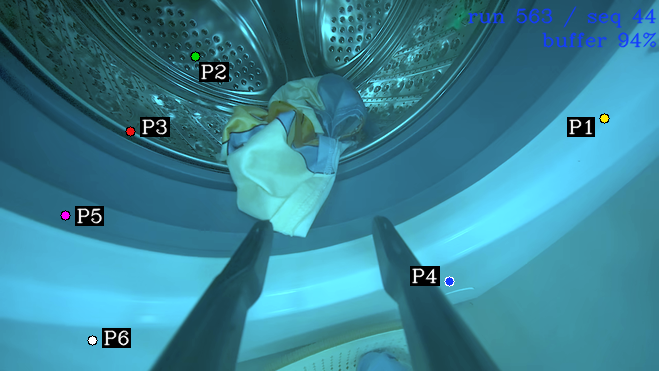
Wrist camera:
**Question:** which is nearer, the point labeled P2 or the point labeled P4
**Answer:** the point labeled P4

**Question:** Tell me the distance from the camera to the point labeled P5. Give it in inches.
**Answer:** 4.5 inches

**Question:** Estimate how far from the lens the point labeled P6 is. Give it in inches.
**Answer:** 6.3 inches

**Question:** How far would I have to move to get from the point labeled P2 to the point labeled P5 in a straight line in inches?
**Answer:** 15.0 inches

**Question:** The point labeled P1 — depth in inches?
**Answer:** 6.5 inches

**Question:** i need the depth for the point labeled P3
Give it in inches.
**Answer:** 7.1 inches

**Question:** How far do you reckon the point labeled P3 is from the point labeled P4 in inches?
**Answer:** 13.4 inches

